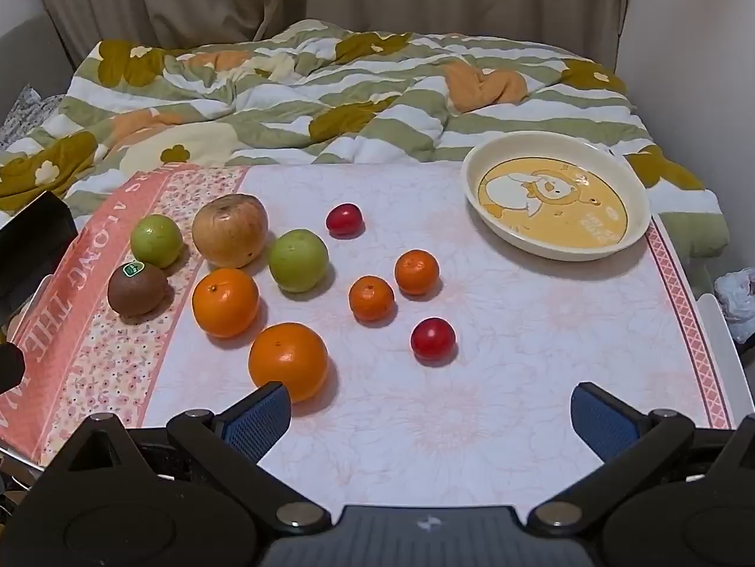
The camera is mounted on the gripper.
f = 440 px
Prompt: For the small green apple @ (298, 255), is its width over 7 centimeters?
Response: no

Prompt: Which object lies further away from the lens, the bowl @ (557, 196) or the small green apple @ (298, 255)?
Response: bowl

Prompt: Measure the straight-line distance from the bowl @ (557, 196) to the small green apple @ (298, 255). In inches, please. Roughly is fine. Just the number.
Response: 11

